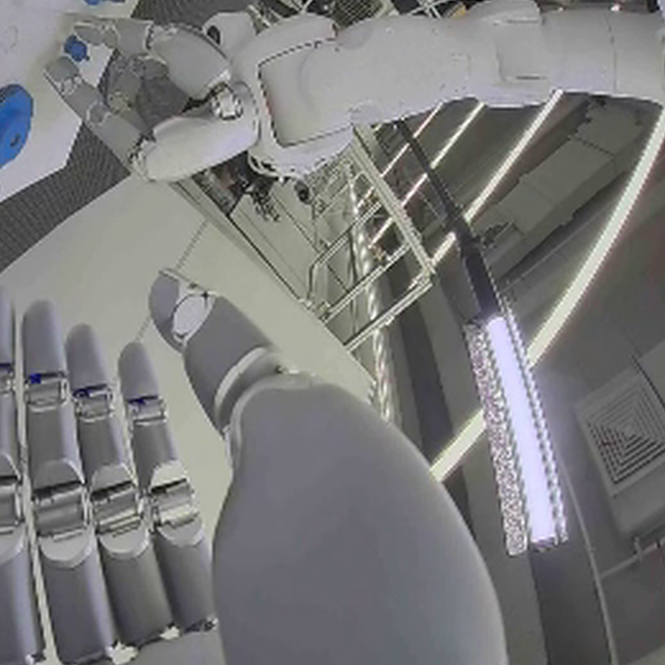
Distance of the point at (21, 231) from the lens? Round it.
roughly 32 centimeters
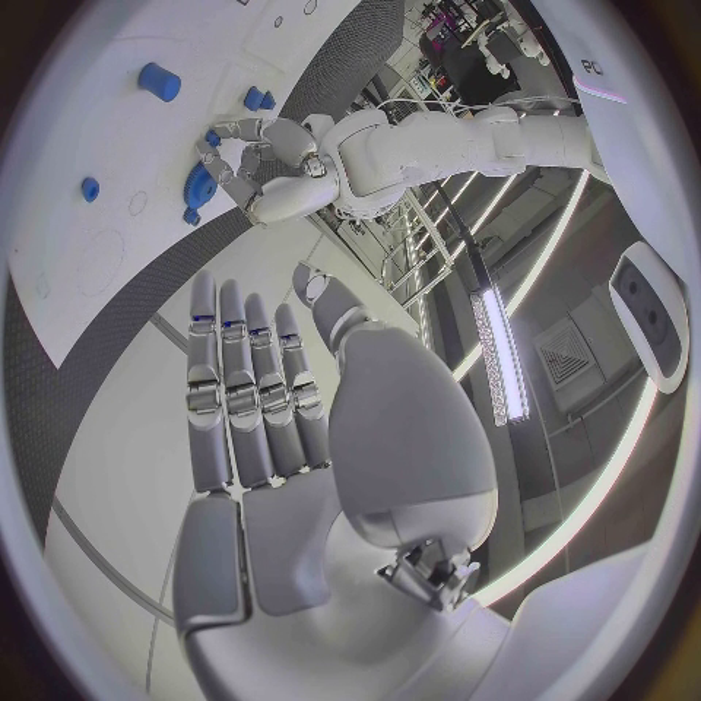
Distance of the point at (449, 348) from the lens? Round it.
roughly 207 centimeters
